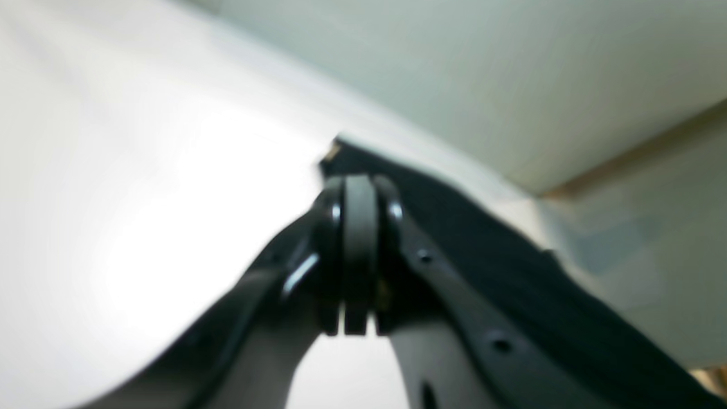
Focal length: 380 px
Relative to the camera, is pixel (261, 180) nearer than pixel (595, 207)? Yes.
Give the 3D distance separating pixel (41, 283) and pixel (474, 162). 61.9 cm.
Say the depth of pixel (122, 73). 42.0 cm.
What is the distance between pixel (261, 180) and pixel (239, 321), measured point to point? 39.1 cm.
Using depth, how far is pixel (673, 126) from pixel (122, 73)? 76.6 cm.
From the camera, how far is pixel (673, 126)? 59.2 cm.
